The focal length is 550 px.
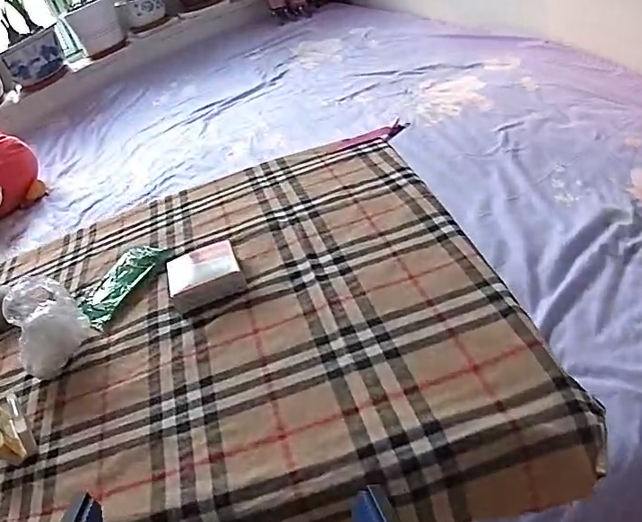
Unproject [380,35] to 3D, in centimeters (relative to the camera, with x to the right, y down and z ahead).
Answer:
(20.4, -71.1, 163.2)

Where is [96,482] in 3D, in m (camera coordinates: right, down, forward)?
(-0.118, 0.116, 0.258)

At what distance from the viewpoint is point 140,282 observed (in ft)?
1.345

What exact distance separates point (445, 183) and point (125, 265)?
0.630m

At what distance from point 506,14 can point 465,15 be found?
0.170 metres

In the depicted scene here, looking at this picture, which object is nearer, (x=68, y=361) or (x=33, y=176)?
(x=68, y=361)

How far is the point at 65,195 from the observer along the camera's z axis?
1.263m

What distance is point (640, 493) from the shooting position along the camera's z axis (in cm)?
44.5

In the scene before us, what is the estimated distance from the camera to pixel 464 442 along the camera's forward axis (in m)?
0.231

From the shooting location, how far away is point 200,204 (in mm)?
512

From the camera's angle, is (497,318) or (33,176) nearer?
(497,318)

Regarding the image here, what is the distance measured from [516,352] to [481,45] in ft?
4.257

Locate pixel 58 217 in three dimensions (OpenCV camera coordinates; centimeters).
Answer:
(-60.1, -11.8, 118.2)

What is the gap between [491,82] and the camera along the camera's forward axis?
1.183 m

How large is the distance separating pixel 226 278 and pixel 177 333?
0.159 ft

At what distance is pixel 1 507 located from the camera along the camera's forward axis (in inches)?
10.03

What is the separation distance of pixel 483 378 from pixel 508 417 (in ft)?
0.091

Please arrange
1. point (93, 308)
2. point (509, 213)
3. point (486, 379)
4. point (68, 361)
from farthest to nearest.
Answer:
point (509, 213) > point (93, 308) > point (68, 361) > point (486, 379)

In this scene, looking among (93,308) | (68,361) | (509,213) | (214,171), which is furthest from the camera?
(214,171)

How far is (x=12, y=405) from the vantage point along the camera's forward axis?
11.69 inches

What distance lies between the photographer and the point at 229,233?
445mm

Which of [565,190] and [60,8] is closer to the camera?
[565,190]

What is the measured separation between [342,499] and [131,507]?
104 millimetres
